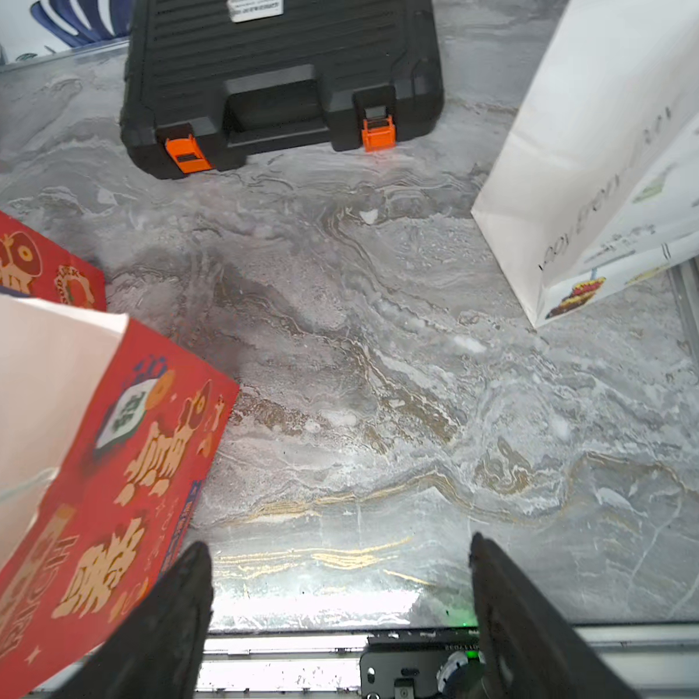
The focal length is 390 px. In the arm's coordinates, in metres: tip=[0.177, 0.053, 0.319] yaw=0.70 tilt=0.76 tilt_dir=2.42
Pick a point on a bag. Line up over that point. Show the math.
Bag: pixel (691, 110)
Spot straight below the gripper: (391, 490)
Gap right in the image ≈ 0.144 m
Gap up in the image ≈ 0.163 m
Image right, in the arm's axes = (cos(yaw), sin(yaw)) = (cos(0.70), sin(0.70)) = (0.765, 0.644)
Image up, in the arm's axes = (-sin(yaw), cos(yaw)) = (-0.644, 0.765)
Move = gap right × image right + gap up × image up = 0.144 × (0.765, 0.644) + 0.163 × (-0.644, 0.765) = (0.005, 0.217) m
Goal = tip + move = (0.177, 0.053) + (0.005, 0.217) = (0.182, 0.270) m
Length of the move = √(0.005² + 0.217²) = 0.217 m
Already lined up (within 0.02 m)? 0.217 ≥ 0.02, so no
